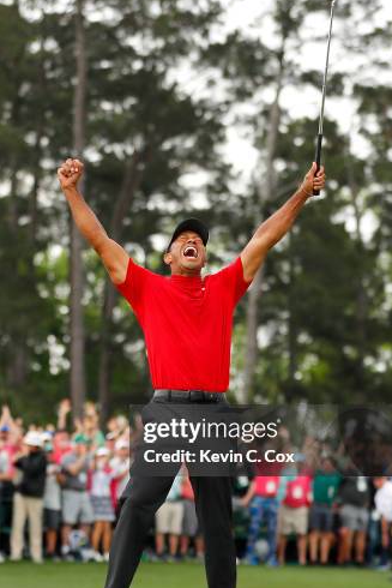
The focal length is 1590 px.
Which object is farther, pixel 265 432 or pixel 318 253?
pixel 318 253

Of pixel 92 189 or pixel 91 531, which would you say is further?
pixel 92 189

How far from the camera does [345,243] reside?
53.7 metres

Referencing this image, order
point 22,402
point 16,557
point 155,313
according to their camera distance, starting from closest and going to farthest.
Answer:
point 155,313 < point 16,557 < point 22,402

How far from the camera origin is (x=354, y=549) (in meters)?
26.1

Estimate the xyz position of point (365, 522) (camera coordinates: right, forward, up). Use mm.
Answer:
(2728, 25559, -3685)

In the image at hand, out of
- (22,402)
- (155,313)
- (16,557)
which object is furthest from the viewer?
(22,402)

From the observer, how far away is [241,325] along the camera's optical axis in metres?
63.2

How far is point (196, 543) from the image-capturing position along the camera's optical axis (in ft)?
86.4

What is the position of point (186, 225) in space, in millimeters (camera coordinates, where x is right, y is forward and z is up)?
(-51, 8389, 364)

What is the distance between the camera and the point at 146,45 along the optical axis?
160 feet

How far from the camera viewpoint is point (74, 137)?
47.0 metres

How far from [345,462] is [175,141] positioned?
3010 centimetres

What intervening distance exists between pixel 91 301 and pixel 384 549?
152 feet

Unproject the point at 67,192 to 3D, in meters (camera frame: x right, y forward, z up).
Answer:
(-0.66, 8.22, 0.52)

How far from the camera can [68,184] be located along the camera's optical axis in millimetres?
8255

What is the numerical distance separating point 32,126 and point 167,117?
4.65 meters

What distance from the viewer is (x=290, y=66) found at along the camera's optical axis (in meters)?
47.4

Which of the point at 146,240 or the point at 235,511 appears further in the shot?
the point at 146,240

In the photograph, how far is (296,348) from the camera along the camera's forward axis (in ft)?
191

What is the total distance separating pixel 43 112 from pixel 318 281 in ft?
36.5

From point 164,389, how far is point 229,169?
140 ft

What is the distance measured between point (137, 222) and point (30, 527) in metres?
29.6
